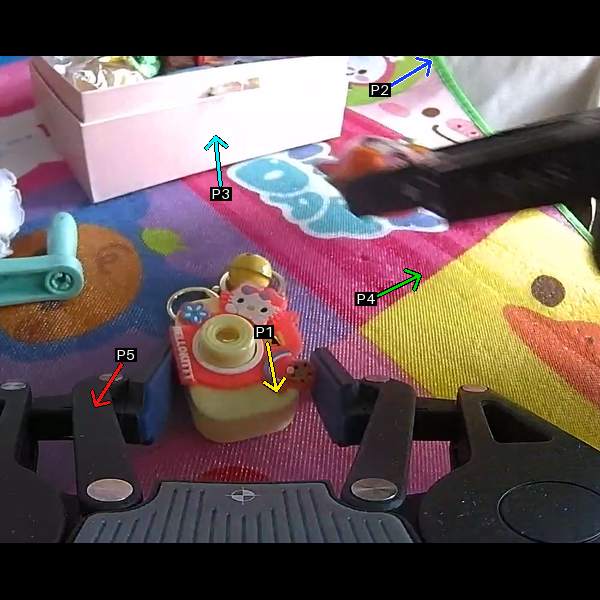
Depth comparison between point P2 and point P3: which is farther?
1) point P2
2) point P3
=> 1) point P2
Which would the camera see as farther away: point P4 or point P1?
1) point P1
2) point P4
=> 2) point P4
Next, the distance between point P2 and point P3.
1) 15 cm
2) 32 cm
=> 2) 32 cm
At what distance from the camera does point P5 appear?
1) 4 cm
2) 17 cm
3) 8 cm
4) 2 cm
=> 3) 8 cm
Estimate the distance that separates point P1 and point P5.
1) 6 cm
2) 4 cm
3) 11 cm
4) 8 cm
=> 1) 6 cm
